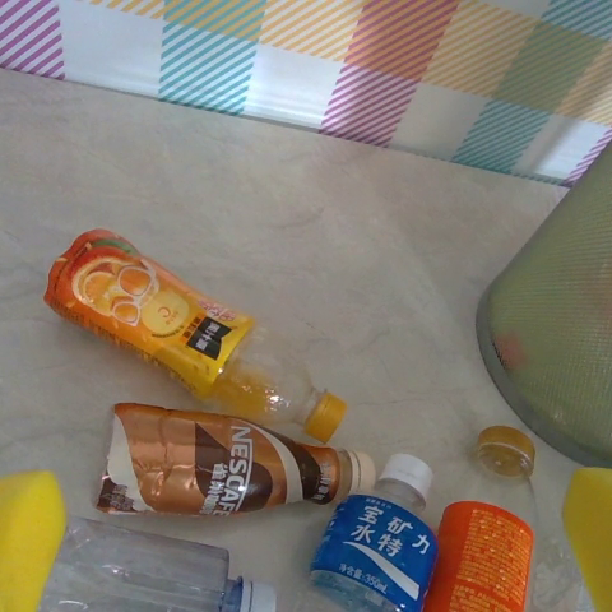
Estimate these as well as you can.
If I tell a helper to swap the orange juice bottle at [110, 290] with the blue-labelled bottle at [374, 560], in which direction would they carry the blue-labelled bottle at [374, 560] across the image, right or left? Left
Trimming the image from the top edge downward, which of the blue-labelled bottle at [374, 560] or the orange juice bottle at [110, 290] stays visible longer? The blue-labelled bottle
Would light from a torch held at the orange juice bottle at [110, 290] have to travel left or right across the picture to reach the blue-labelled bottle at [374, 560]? Right
